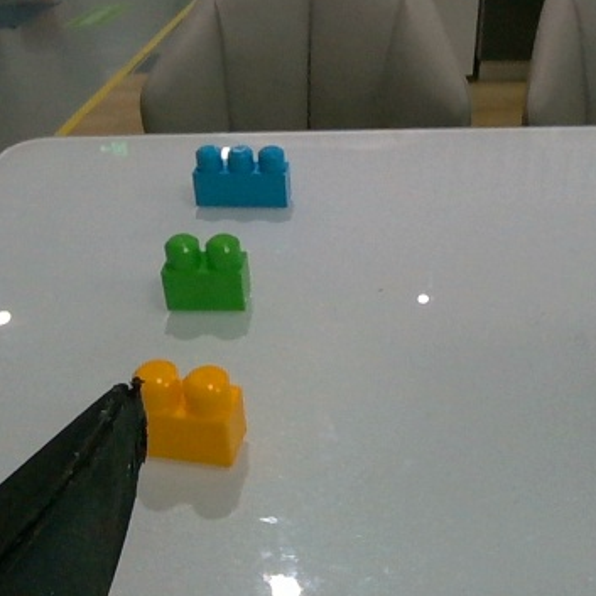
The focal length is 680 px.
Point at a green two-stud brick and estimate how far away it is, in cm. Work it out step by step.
Pixel: (208, 272)
Opposite edges: (161, 272), (247, 272)
Apparent size = 247 - 161 = 86 px
Physical size: about 6.7 cm
Distance = focal length * physical size / apparent size = 680 * 6.7 / 86 = 53.0 cm
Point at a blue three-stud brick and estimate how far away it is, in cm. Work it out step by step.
Pixel: (240, 176)
Opposite edges: (193, 177), (287, 177)
Apparent size = 287 - 193 = 94 px
Physical size: about 9.8 cm
Distance = focal length * physical size / apparent size = 680 * 9.8 / 94 = 70.9 cm
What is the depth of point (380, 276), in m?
0.594
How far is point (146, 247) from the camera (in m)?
0.640
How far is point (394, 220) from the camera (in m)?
0.678
